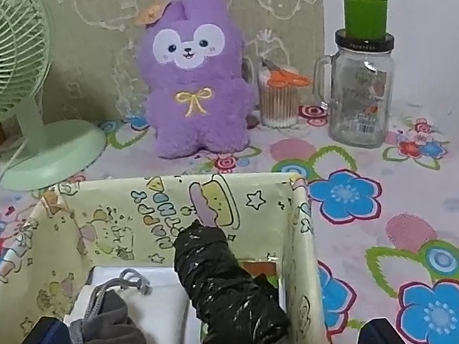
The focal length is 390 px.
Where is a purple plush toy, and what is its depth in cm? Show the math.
Pixel: (200, 101)
Opposite edges: (146, 82), (240, 67)
Size in pixels = √((240 - 146)² + (82 - 67)²) = 95 px
True size ≈ 12.1 cm
Depth = focal length · true size / size in pixels = 390 · 12.1 / 95 = 49.7 cm
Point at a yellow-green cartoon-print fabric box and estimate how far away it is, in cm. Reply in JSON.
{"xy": [80, 226], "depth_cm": 31.1}
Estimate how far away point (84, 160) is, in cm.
51.0
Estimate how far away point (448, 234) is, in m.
0.335
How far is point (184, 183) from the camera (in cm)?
28.0
